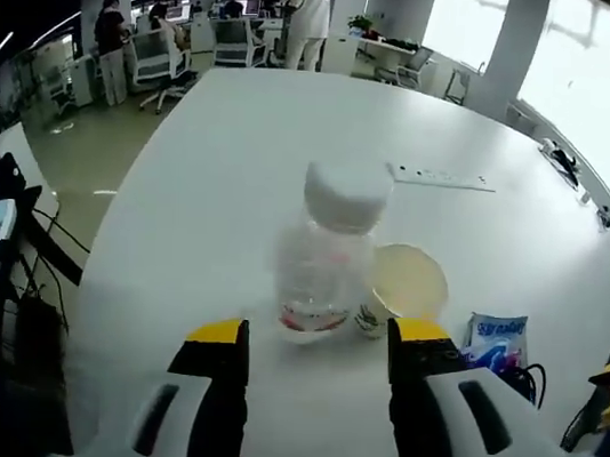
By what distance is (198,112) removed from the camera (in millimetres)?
453

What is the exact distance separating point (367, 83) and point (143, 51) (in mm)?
2158

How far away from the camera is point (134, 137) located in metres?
1.576

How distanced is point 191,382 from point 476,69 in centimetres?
361.3

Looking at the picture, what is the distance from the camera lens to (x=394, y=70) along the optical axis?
2.371 meters

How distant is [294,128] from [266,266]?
298mm

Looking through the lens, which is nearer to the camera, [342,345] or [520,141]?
[342,345]

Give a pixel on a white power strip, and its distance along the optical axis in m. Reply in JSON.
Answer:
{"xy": [443, 179], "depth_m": 0.402}

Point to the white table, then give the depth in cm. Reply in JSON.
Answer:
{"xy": [221, 160], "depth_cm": 35.3}

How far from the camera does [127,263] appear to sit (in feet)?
0.738

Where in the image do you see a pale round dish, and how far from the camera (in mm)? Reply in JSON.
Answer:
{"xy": [409, 280], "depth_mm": 179}

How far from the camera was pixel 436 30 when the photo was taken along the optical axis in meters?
2.426

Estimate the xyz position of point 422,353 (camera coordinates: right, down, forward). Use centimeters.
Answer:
(3.9, 4.4, 6.8)

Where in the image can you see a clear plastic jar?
(329, 251)

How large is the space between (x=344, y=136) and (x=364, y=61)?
412.6 centimetres

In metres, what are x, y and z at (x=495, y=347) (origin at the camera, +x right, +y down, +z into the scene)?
(0.187, 0.124, 0.162)

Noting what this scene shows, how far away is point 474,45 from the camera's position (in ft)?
6.209

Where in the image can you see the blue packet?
(495,341)

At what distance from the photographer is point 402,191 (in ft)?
1.180

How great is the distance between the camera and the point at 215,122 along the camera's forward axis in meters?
0.428

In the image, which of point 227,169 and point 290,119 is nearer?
point 227,169

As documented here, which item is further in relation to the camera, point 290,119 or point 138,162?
point 290,119
